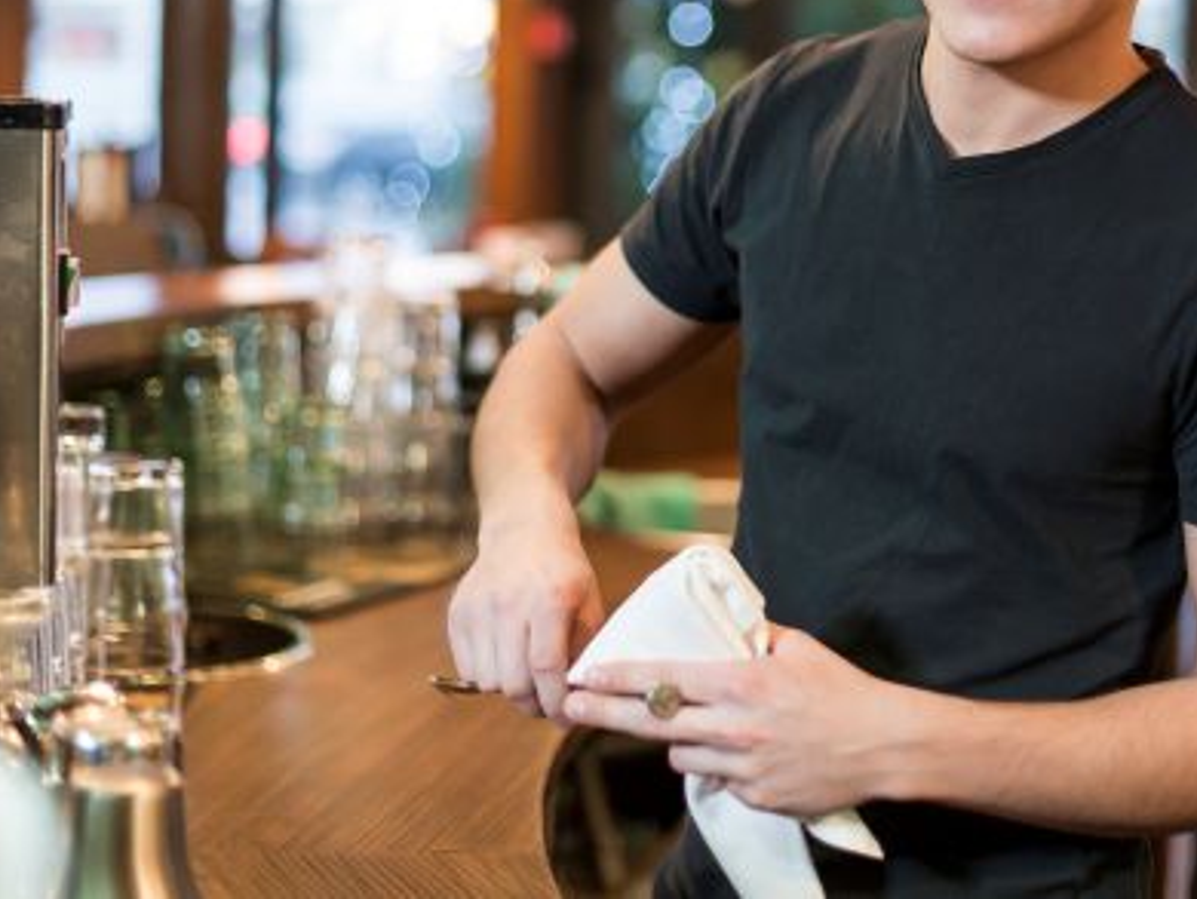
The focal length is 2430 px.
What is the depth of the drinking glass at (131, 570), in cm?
217.4
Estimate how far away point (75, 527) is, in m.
2.025
